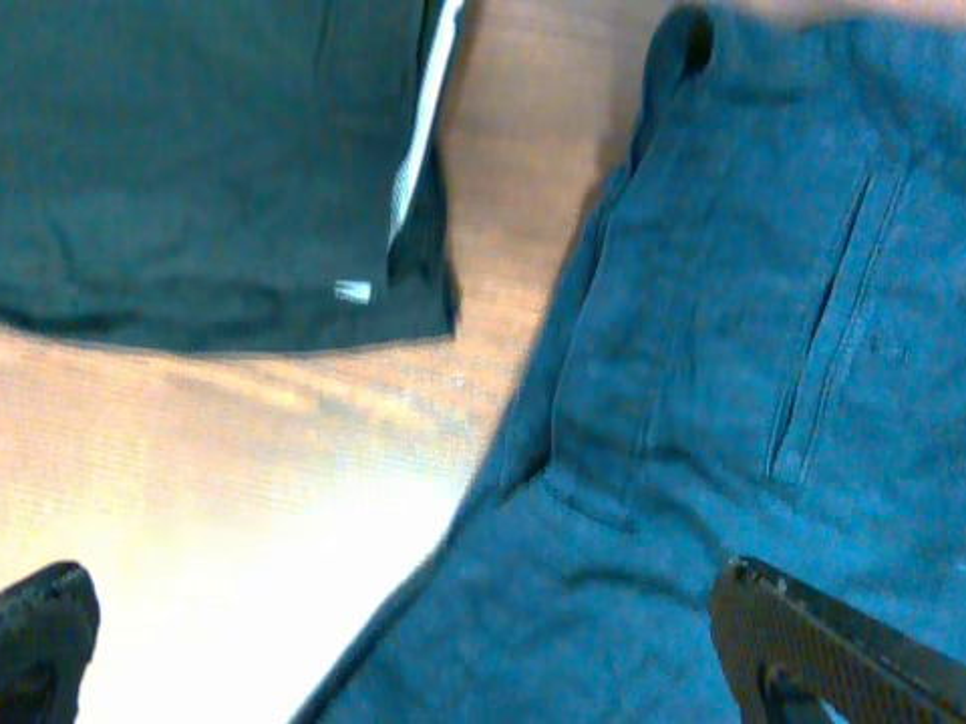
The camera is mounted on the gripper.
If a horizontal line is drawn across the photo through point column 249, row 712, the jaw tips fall above it.
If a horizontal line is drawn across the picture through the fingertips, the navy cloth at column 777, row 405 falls above it.
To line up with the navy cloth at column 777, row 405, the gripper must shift right.
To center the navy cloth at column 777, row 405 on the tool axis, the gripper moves 0.16 m to the right and 0.07 m down.
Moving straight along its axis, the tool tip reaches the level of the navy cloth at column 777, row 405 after 0.18 m.
